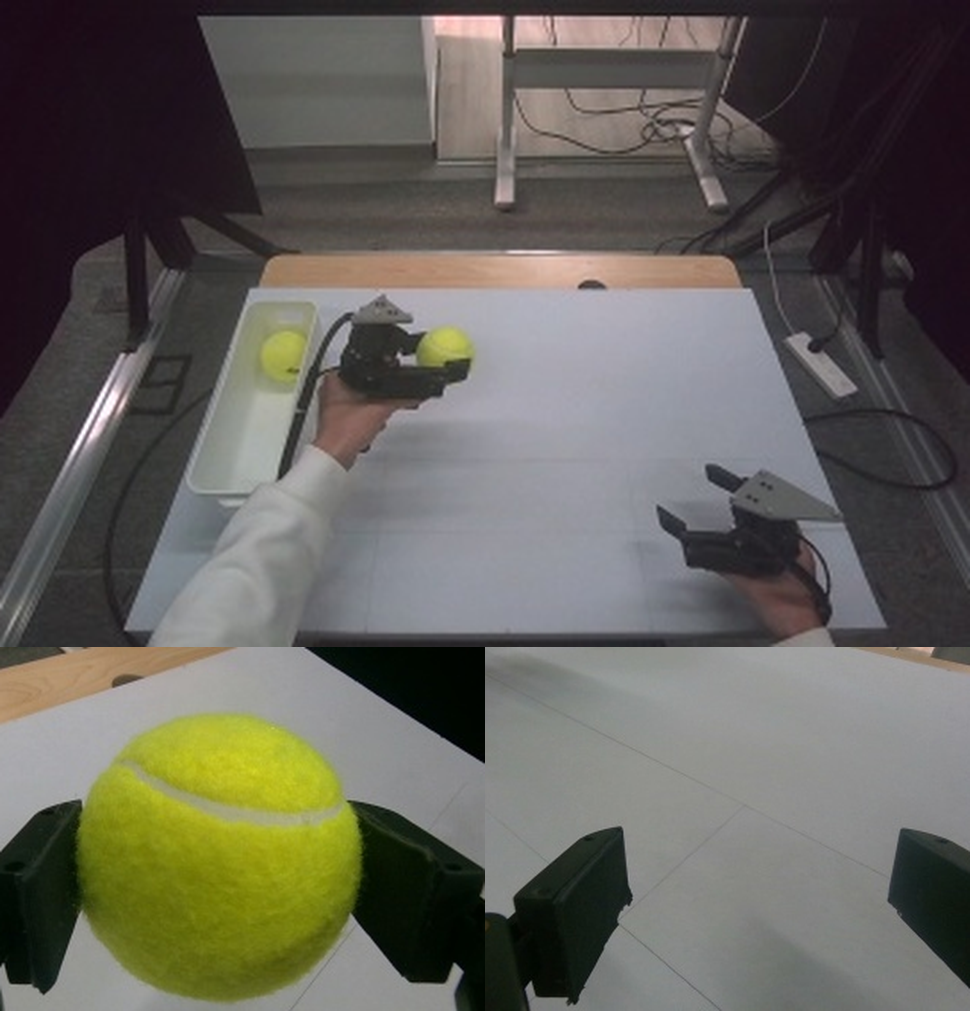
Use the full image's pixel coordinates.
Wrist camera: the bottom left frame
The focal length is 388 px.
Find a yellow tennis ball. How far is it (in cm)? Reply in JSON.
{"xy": [218, 856], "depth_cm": 7.7}
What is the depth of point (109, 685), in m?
0.41
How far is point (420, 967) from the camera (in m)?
0.08
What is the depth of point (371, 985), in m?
0.25
